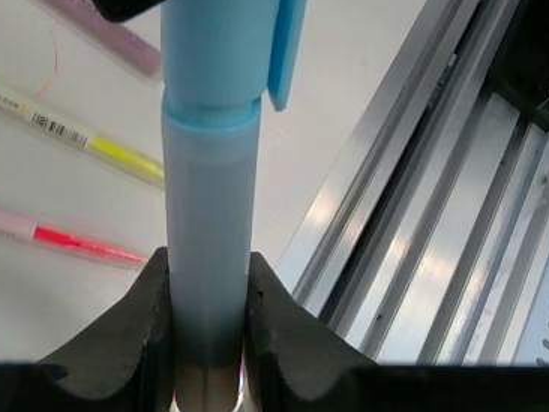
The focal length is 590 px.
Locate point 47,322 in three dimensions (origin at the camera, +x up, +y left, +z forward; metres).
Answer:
(-0.047, 0.091, 0.228)

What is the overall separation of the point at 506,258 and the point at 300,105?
0.461 ft

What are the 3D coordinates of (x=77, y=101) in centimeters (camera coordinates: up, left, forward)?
(4.7, 8.9, 25.5)

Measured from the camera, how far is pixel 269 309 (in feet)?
0.34

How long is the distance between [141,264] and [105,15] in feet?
0.65

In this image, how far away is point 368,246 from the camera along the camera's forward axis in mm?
304

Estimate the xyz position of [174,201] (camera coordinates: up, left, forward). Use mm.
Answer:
(1, 16, 93)

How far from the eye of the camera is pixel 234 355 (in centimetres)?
11.8

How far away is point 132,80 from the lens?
0.27m

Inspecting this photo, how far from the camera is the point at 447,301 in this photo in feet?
1.01

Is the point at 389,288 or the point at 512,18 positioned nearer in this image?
the point at 389,288

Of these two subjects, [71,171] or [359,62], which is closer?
[71,171]

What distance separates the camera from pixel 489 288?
32.0 centimetres

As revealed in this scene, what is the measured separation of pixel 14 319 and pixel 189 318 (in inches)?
5.76

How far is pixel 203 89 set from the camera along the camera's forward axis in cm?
7.9

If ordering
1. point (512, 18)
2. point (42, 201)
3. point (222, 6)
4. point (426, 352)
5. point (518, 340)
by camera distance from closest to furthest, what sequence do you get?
point (222, 6)
point (42, 201)
point (426, 352)
point (518, 340)
point (512, 18)

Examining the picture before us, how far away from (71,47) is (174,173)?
20.0 centimetres

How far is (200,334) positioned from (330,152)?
204mm

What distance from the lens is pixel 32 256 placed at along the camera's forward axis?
0.23 m

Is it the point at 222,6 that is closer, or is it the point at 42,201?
the point at 222,6

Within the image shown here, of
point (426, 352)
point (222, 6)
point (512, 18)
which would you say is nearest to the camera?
point (222, 6)

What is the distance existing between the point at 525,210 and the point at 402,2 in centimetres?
13.9

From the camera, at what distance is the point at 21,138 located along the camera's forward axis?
0.791 feet
